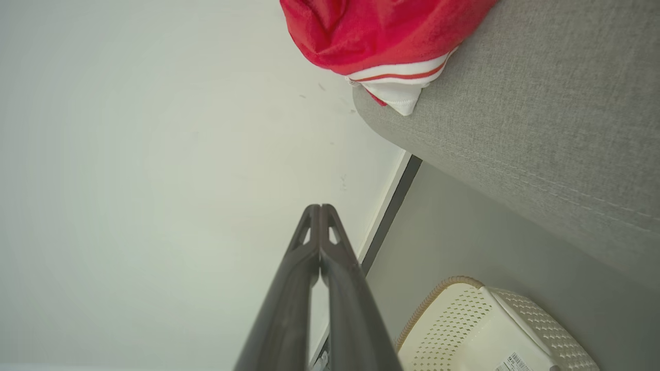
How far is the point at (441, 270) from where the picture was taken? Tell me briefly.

It's 63.1 centimetres away.

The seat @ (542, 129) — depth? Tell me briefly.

The camera is 14.2 centimetres from the seat @ (542, 129).

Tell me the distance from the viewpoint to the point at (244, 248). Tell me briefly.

Looks like 76.0 centimetres.

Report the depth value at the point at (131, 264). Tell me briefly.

71.0 centimetres or so.

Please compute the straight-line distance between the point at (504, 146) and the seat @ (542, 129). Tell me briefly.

3.0 centimetres

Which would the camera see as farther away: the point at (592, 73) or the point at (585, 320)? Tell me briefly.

The more distant is the point at (585, 320).

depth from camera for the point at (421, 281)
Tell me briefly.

It's roughly 68.9 centimetres from the lens.

